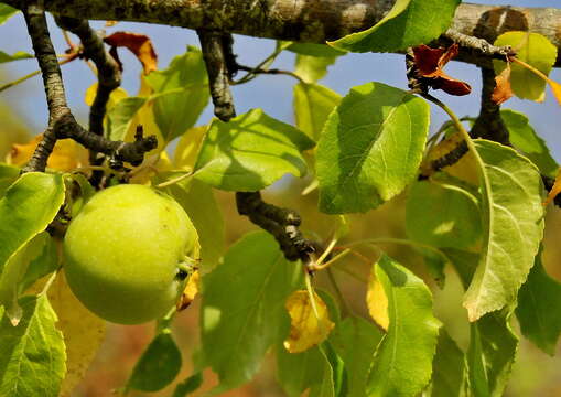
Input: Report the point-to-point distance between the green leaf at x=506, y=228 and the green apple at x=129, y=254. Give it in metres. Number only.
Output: 0.169
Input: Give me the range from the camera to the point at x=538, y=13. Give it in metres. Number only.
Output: 0.556
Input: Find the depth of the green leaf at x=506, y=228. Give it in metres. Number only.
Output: 0.480
